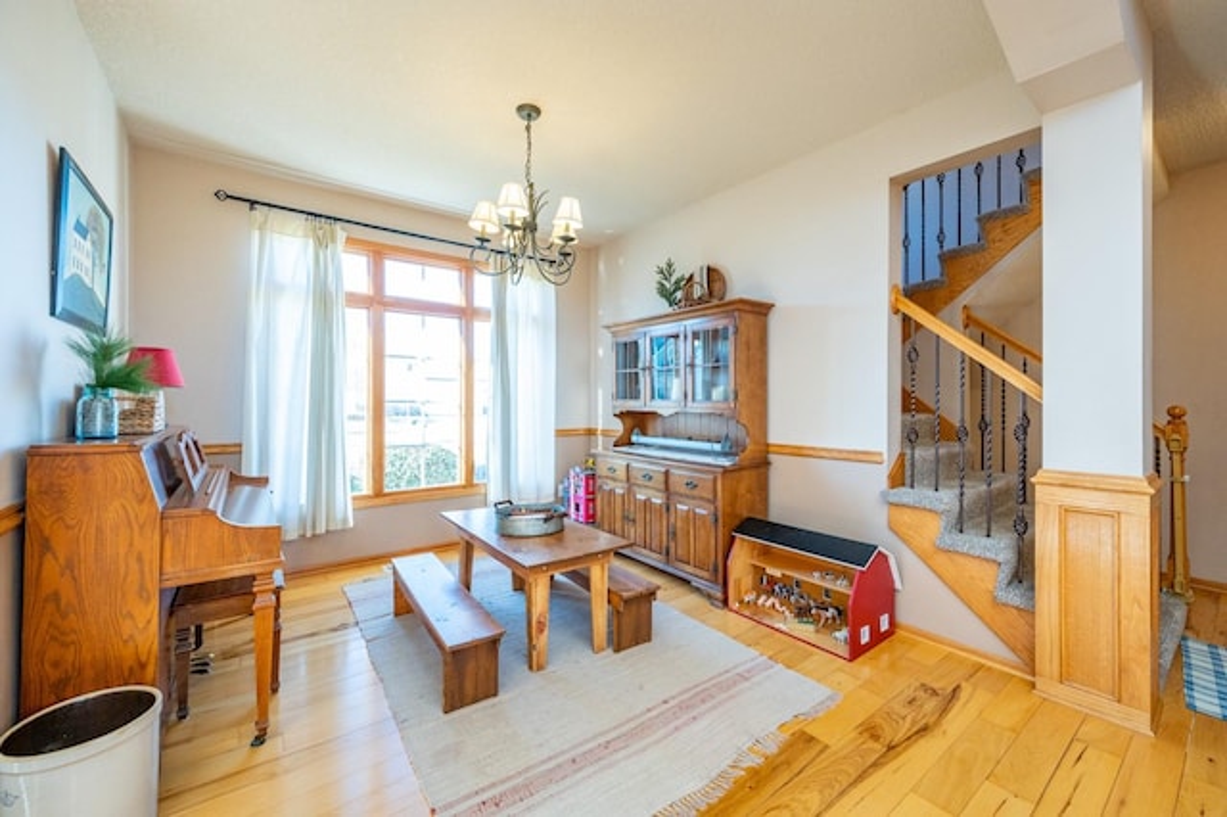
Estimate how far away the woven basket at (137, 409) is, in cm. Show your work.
Opposite edges: (118, 412), (166, 412)
Real size ≈ 19.9 cm
Apparent size = 166 − 118 = 48 px
Focal length ≈ 500 px
Depth = focal length × real size ÷ apparent size = 500 × 19.9 ÷ 48 = 207.3 cm
